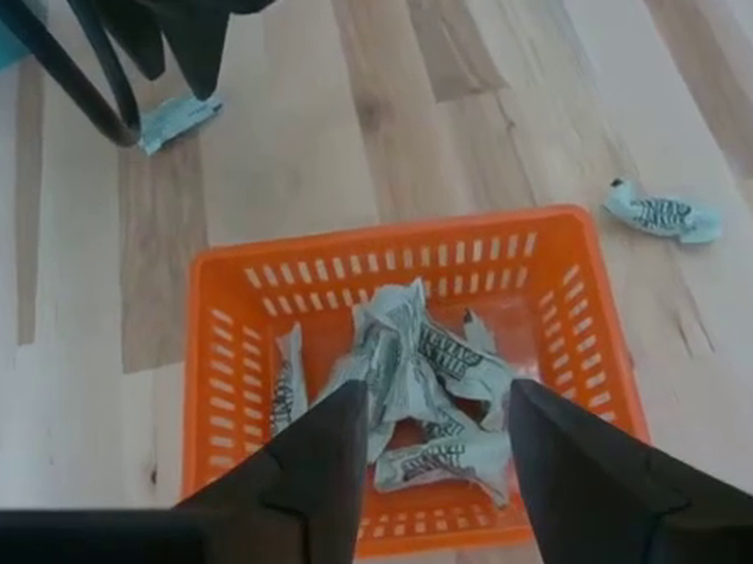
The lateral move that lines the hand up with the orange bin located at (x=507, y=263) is 4.0 cm right.
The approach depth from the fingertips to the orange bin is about 12.5 cm.
